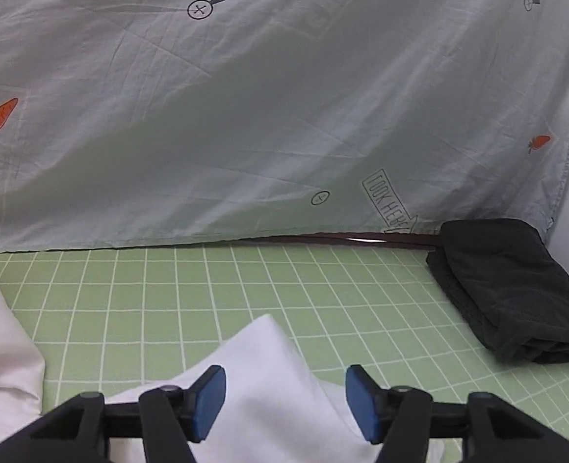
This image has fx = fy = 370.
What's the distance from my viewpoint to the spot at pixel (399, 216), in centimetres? 55.7 cm
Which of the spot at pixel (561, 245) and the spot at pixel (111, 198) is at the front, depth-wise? the spot at pixel (111, 198)
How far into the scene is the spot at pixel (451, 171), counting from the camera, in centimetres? 53.3 cm
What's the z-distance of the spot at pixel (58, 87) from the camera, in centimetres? 34.1 cm
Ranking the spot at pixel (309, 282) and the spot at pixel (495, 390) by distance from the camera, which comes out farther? the spot at pixel (309, 282)
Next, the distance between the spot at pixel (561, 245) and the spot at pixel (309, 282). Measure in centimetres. 49.3 cm
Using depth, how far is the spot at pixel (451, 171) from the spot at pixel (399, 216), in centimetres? 11.3 cm
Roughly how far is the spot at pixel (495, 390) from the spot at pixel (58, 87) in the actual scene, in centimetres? 60.9 cm
